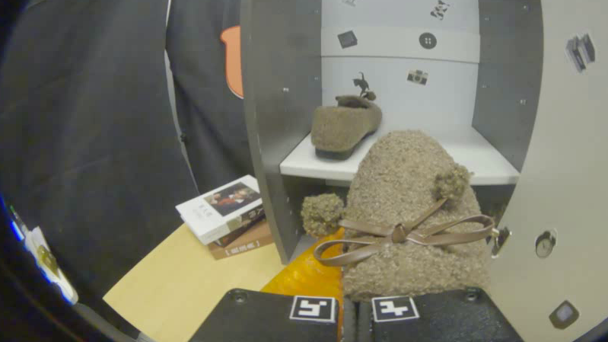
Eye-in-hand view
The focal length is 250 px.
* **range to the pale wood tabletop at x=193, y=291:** 46.4 centimeters
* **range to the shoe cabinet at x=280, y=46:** 31.3 centimeters
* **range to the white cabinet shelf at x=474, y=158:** 32.0 centimeters
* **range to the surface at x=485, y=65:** 35.1 centimeters
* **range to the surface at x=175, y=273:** 51.3 centimeters
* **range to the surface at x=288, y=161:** 36.3 centimeters
